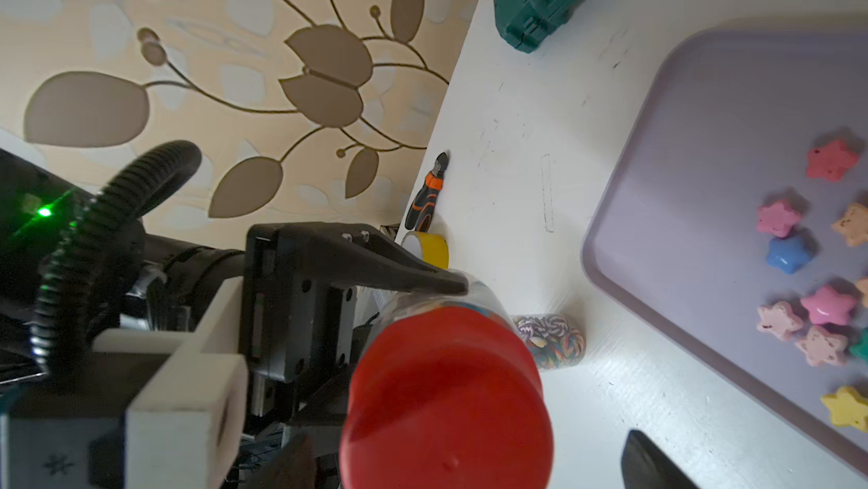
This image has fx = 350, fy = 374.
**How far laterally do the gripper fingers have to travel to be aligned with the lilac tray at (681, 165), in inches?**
7.2 in right.

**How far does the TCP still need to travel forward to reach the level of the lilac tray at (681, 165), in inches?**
Around 9.1 in.

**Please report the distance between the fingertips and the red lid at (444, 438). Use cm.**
Around 0.6 cm.

